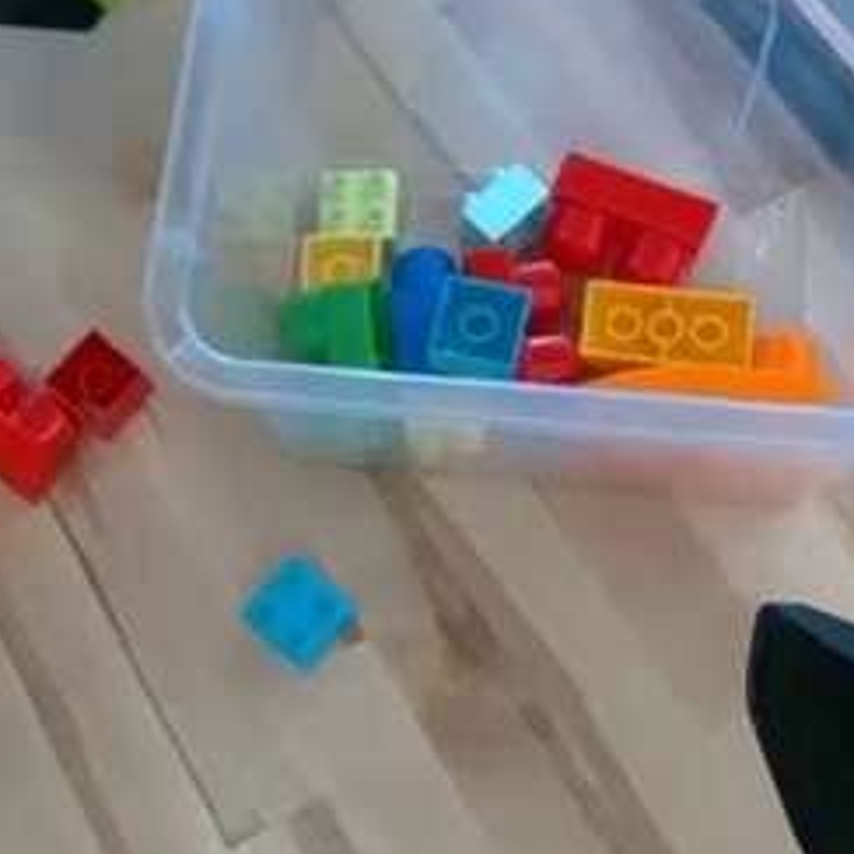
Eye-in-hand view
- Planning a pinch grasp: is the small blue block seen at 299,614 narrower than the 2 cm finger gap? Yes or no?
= No
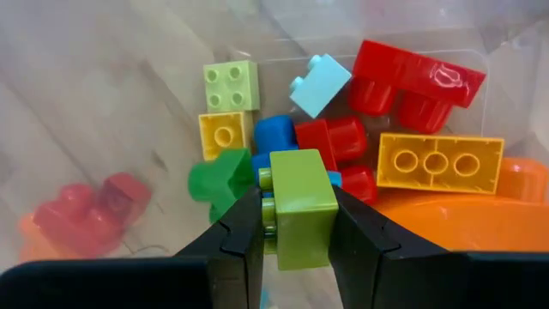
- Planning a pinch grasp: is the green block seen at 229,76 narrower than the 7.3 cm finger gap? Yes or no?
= Yes
